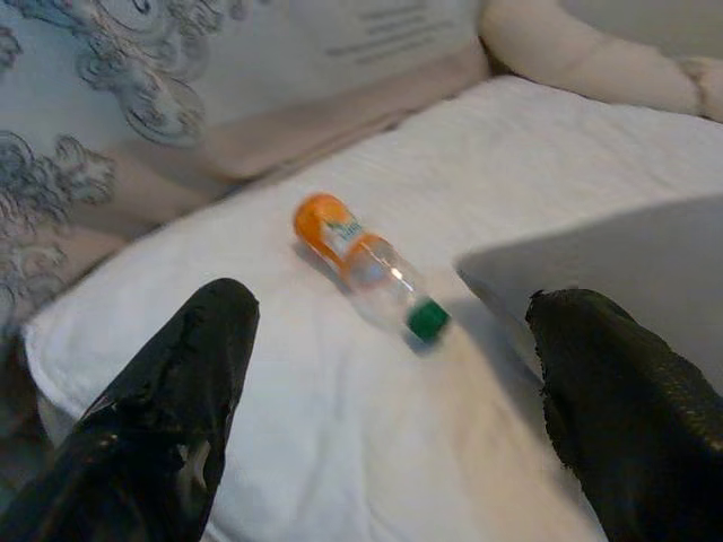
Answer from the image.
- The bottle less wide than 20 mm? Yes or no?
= no
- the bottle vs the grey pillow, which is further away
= bottle
